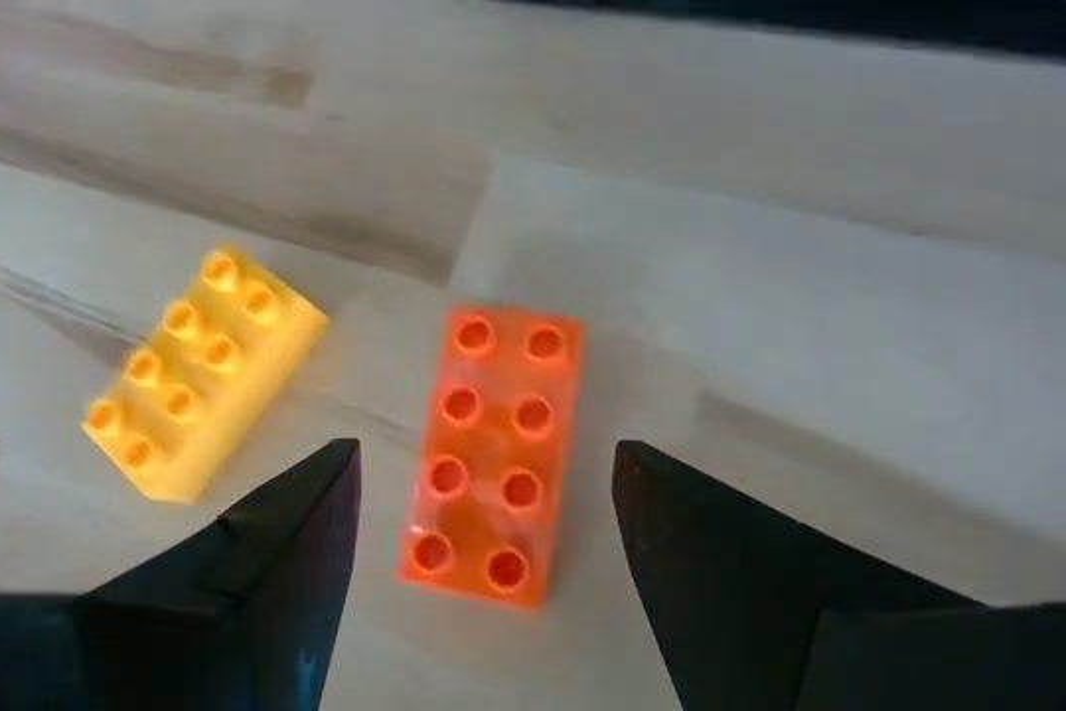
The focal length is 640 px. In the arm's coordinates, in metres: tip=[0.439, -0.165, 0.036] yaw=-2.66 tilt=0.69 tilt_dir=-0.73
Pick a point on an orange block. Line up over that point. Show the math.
Orange block: pixel (494, 453)
Going straight down, the gripper lands at: (524, 487)
Offset right in the image: about -0.007 m
Offset up in the image: about 0.008 m
Image right, in the arm's axes = (cos(yaw), sin(yaw)) = (cos(-2.66), sin(-2.66)) = (-0.886, -0.463)
Image up, in the arm's axes = (-sin(yaw), cos(yaw)) = (0.463, -0.886)
Move = offset right * image right + offset up * image up = -0.007 * (-0.886, -0.463) + 0.008 * (0.463, -0.886) = (0.010, -0.004) m
New position = tip + move = (0.439, -0.165) + (0.010, -0.004) = (0.449, -0.169) m
Length of the move = sqrt(0.010^2 + (-0.004)^2) = 0.011 m
Lined up before moving (within 0.02 m)? 0.011 < 0.02, so yes
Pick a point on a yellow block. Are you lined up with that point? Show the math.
Yellow block: pixel (202, 372)
Going straight down, the gripper lands at: (524, 487)
Offset right in the image: about -0.083 m
Offset up in the image: about 0.032 m
Image right, in the arm's axes = (cos(yaw), sin(yaw)) = (cos(-2.66), sin(-2.66)) = (-0.886, -0.463)
Image up, in the arm's axes = (-sin(yaw), cos(yaw)) = (0.463, -0.886)
Move = offset right * image right + offset up * image up = -0.083 * (-0.886, -0.463) + 0.032 * (0.463, -0.886) = (0.088, 0.010) m
New position = tip + move = (0.439, -0.165) + (0.088, 0.010) = (0.527, -0.155) m
Length of the move = sqrt(0.088^2 + 0.010^2) = 0.089 m
Lined up (within 0.02 m)? 0.089 >= 0.02, so no
